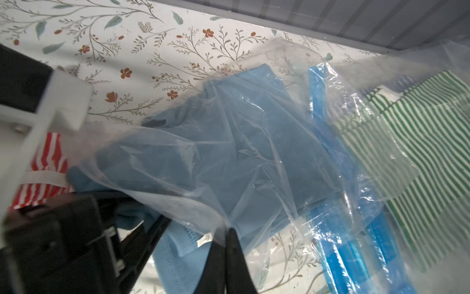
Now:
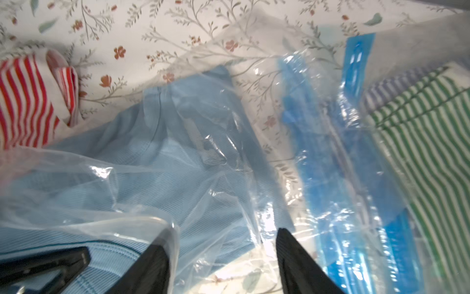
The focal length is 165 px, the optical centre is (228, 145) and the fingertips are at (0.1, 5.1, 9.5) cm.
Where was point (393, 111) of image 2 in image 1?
[352, 118]
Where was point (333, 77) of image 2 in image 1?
[306, 96]
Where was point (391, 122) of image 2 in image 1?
[352, 126]
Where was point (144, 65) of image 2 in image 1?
[149, 84]
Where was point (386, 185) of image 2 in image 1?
[357, 172]
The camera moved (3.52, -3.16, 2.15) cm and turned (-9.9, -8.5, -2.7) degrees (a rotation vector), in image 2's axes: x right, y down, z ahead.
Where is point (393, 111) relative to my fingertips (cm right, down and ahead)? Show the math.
In image 1: (352, 118)
Lens distortion: small
With the camera's turn undone = (352, 118) rotated by (9.9, 8.5, 2.7) degrees = (405, 89)
Shift in y = 89 - 111 = -22 px
Pixels from centre = 89 - 145 = -56 px
Depth = (focal length × move down - pixels from centre × move ahead) / shift = (165 × (-3.16) - (-56) × 2.15) / (-22) = (-521.4 - (-120.4)) / (-22) = -401 / (-22) = 18.2 cm
Right of the camera ≈ 18.3 cm
Down from the camera ≈ -3.5 cm
Offset = (right, down, depth) - fingertips = (18.3, -3.5, 18.2) - (0.1, 5.1, 9.5) = (18.2, -8.6, 8.7) cm
Is that point where the fingertips would close? no
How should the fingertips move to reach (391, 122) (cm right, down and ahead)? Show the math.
In image 1: (352, 126)
Lens distortion: small
With the camera's turn undone = (352, 126) rotated by (9.9, 8.5, 2.7) degrees = (403, 99)
Shift in y = 99 - 122 = -23 px
Pixels from centre = 99 - 145 = -46 px
Depth = (focal length × move down - pixels from centre × move ahead) / shift = (165 × (-3.16) - (-46) × 2.15) / (-23) = (-521.4 - (-98.9)) / (-23) = -422.5 / (-23) = 18.4 cm
Right of the camera ≈ 18.3 cm
Down from the camera ≈ -2.4 cm
Offset = (right, down, depth) - fingertips = (18.3, -2.4, 18.4) - (0.1, 5.1, 9.5) = (18.2, -7.5, 8.9) cm
Is that point where the fingertips would close? no
